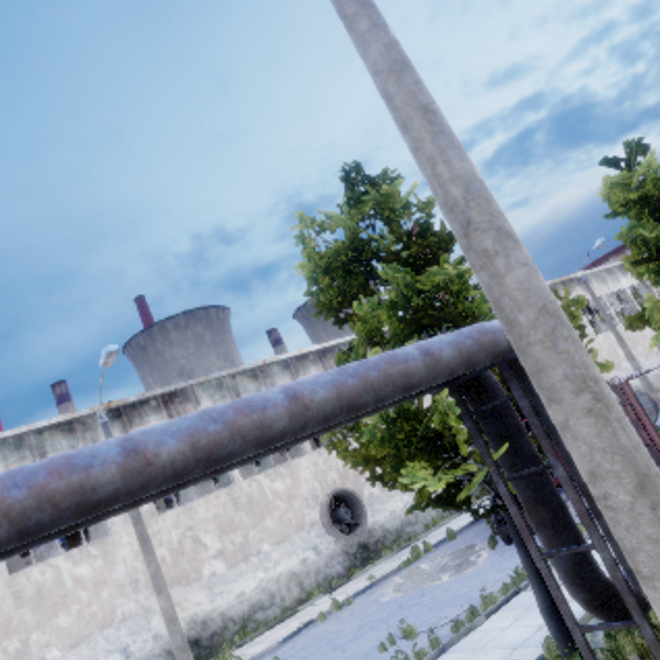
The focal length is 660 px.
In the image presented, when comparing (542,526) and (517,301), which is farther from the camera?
(542,526)

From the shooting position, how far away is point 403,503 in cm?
3306

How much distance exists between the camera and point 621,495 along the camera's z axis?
4.18 m

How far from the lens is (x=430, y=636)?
15497 mm

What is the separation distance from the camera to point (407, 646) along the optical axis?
656 inches

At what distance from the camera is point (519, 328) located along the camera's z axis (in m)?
4.42

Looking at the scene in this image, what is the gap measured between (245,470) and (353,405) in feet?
144

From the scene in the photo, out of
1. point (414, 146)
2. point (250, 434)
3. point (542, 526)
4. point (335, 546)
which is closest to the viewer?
point (414, 146)

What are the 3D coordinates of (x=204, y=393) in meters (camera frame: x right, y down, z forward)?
(-5.64, 2.73, 28.95)

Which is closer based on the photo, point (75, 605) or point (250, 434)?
point (250, 434)

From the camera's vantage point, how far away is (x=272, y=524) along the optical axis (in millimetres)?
28390

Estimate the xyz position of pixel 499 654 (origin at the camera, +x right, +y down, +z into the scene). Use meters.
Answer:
(3.14, 6.19, 13.72)

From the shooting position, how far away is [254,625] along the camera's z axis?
2614cm

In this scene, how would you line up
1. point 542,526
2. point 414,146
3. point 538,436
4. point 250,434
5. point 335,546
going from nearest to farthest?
point 414,146
point 250,434
point 538,436
point 542,526
point 335,546

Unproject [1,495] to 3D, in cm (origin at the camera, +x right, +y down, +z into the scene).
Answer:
(-252, 125, 490)

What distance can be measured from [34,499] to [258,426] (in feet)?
7.27

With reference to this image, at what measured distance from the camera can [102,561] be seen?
23665 mm

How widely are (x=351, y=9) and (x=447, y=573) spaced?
20659 mm

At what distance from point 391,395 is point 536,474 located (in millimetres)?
3599

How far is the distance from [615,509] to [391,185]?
851cm

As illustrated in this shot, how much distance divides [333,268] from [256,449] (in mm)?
6224

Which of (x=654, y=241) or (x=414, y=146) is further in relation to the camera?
(x=654, y=241)

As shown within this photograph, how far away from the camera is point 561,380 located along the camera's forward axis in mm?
4310
